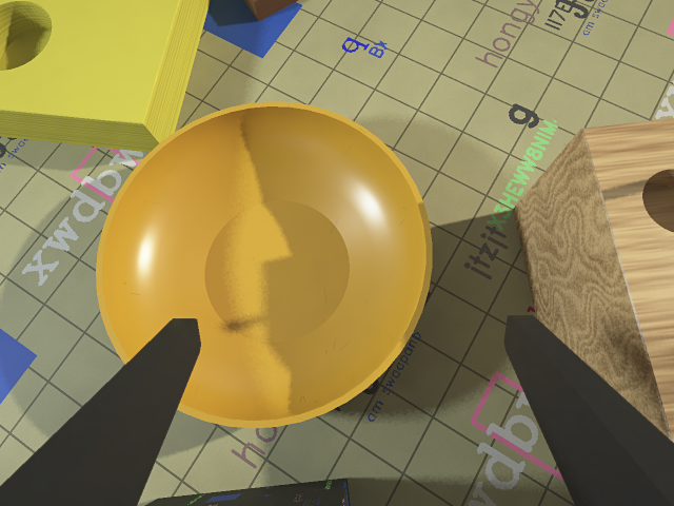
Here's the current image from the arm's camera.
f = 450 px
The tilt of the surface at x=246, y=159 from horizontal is 37 degrees.
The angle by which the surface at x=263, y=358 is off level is 23 degrees.
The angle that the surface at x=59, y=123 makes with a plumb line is 0 degrees.
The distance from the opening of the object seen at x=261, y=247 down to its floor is 1.4 inches.
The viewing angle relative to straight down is 17 degrees.
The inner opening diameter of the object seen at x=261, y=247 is 5.7 inches.
